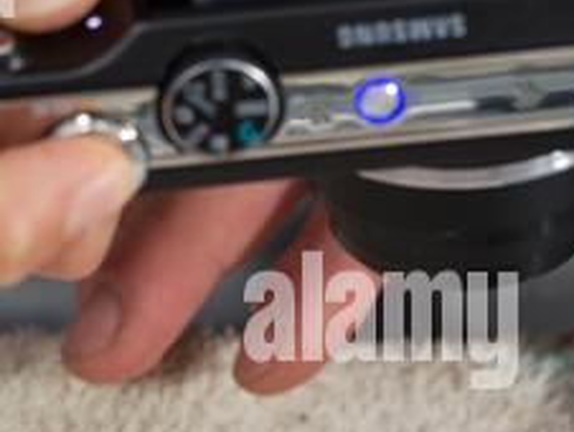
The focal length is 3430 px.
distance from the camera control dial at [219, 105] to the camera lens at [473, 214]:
5 cm.
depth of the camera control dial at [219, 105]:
48 cm.
